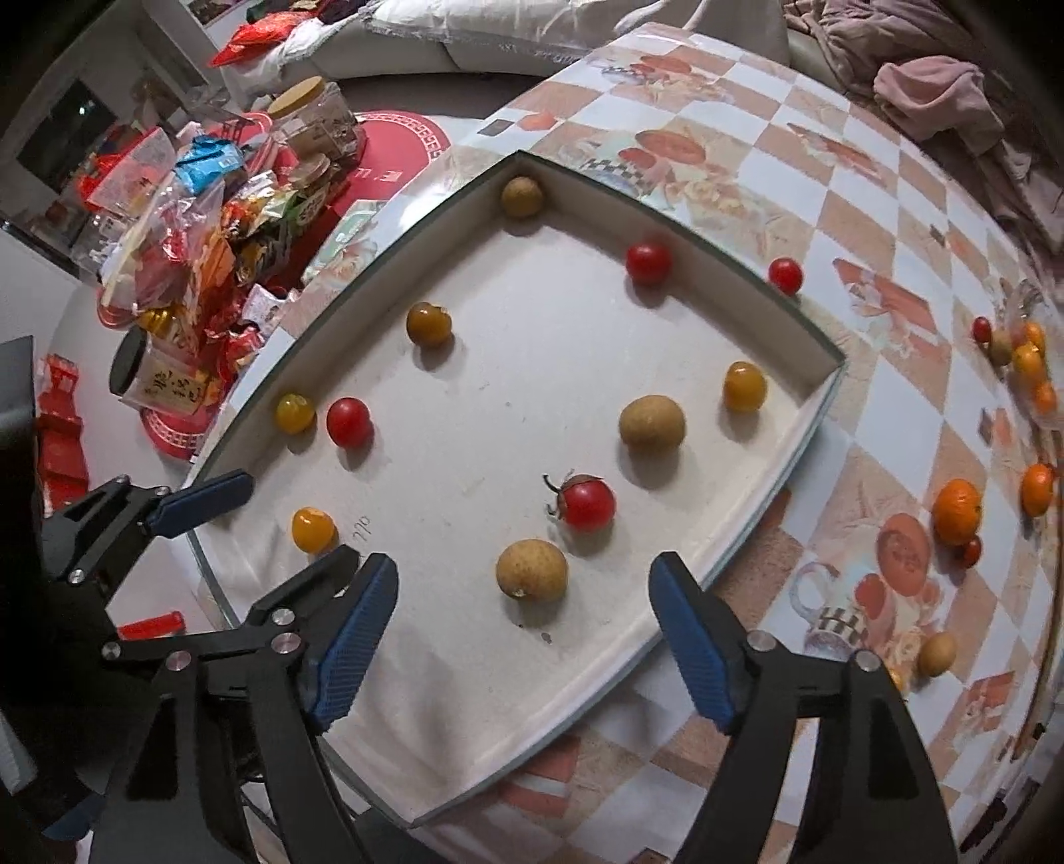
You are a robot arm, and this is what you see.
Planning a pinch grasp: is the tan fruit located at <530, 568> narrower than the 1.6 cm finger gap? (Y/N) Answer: N.
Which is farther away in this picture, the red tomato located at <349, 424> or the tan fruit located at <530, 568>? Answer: The red tomato.
